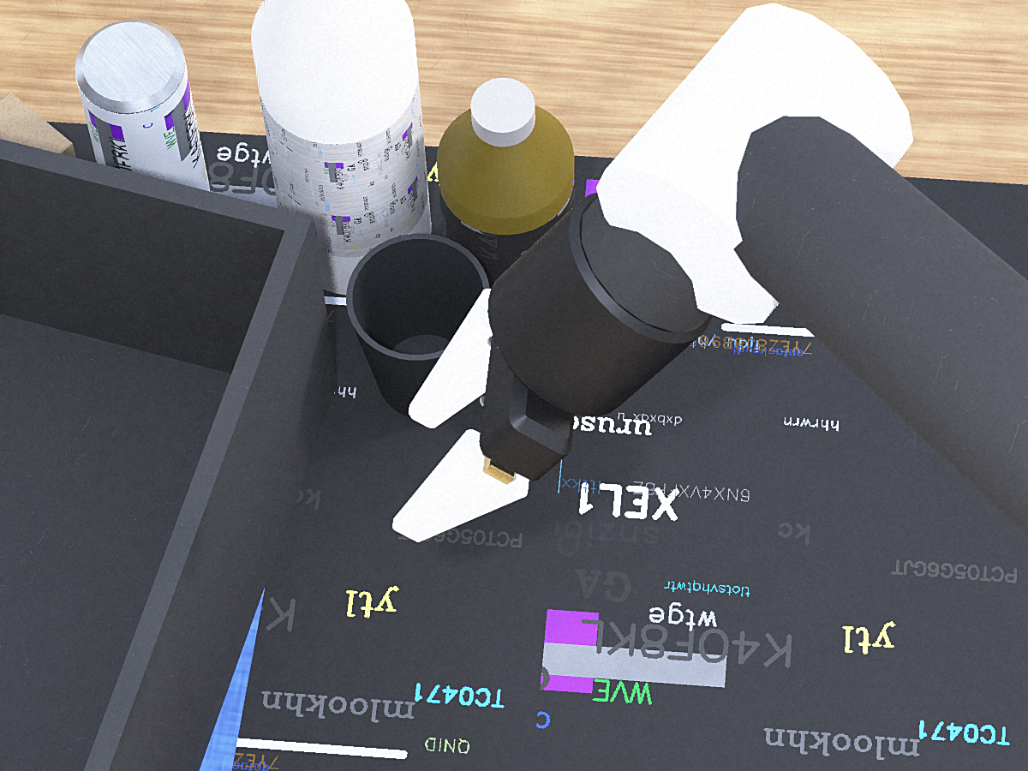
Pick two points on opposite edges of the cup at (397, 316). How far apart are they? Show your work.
Physical size: about 7.1 cm
Edges: (369, 363), (446, 238)
Size in the image = sqrt((446 - 369)^2 + (363 - 238)^2) = 147 px
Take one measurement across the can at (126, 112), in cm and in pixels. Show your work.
Physical size: about 5.2 cm
Edges: (86, 120), (191, 100)
Size in the image = sqrt((191 - 86)^2 + (120 - 100)^2) = 107 px
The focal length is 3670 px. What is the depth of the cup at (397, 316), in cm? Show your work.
Distance from the camera = focal length * physical size / size in the image = 3670 * 7.1 / 147 = 177.3 cm
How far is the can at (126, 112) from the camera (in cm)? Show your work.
Distance from the camera = focal length * physical size / size in the image = 3670 * 5.2 / 107 = 178.4 cm
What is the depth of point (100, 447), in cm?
181.9
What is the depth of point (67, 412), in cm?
182.8
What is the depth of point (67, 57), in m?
2.731
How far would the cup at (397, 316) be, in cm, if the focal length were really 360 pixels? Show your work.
Distance from the camera = focal length * physical size / size in the image = 360 * 7.1 / 147 = 17.4 cm
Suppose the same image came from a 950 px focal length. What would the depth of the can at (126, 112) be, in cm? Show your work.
Distance from the camera = focal length * physical size / size in the image = 950 * 5.2 / 107 = 46.2 cm
